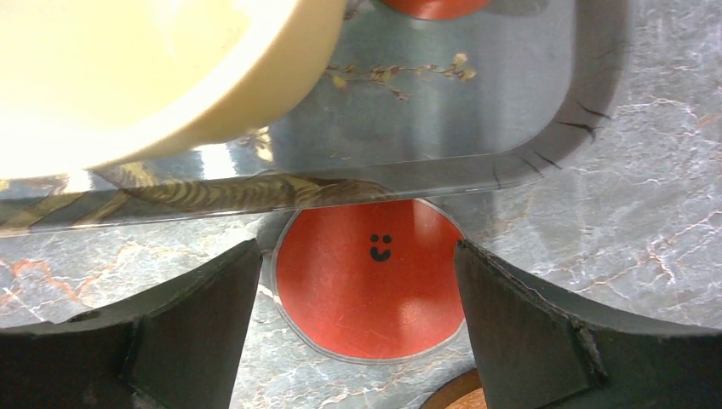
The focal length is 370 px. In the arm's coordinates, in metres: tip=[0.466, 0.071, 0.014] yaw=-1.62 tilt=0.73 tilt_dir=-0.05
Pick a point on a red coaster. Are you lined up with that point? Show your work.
Red coaster: at (370, 285)
Where the gripper would land if lowered vertically: (355, 246)
Error right in the image ≈ 0.007 m
Error up in the image ≈ -0.018 m
Image right, in the arm's axes = (cos(yaw), sin(yaw)) = (cos(-1.62), sin(-1.62)) = (-0.049, -0.999)
Image up, in the arm's axes = (-sin(yaw), cos(yaw)) = (0.999, -0.049)
Move = error right × image right + error up × image up = 0.007 × (-0.049, -0.999) + (-0.018) × (0.999, -0.049) = (-0.018, -0.006) m
New position = tip + move = (0.466, 0.071) + (-0.018, -0.006) = (0.448, 0.065) m
Length of the move = √((-0.018)² + (-0.006)²) = 0.019 m
Lined up (within 0.02 m)? 0.019 < 0.02, so yes
